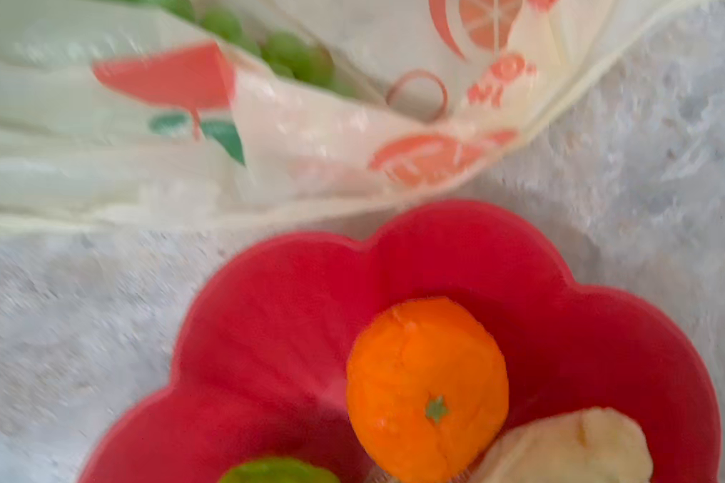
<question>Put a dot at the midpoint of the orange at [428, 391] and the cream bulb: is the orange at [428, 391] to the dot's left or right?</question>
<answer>left</answer>
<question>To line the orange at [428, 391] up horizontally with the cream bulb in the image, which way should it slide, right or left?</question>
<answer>right</answer>
